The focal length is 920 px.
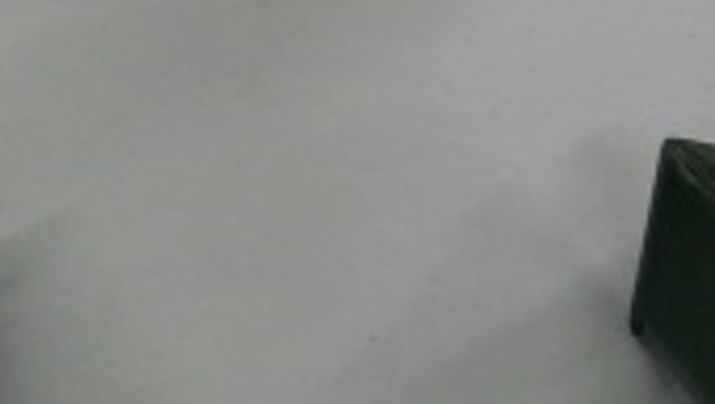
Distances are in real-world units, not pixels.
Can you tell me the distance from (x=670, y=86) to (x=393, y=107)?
38 mm

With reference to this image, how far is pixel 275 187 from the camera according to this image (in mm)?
114

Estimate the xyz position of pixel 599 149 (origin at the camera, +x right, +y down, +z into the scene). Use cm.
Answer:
(3.1, -0.7, 12.2)

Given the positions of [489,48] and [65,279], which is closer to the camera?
[65,279]

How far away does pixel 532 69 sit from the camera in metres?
0.126

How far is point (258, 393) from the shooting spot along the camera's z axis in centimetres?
10.2

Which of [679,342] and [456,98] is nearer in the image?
[679,342]

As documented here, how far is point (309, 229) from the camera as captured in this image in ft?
0.367

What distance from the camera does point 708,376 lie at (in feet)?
0.291

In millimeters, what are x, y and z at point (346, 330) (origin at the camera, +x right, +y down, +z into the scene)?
(-1, 15, 107)

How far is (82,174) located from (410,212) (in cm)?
4.1

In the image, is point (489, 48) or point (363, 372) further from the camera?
point (489, 48)

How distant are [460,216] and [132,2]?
0.054m

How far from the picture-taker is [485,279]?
0.112 meters

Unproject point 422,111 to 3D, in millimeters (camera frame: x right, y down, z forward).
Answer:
(8, -12, 121)

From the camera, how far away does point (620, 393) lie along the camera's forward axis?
10.7cm

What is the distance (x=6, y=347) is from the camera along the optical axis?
0.331 ft

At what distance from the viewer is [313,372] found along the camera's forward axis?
10.4 cm

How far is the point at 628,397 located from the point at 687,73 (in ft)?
0.154
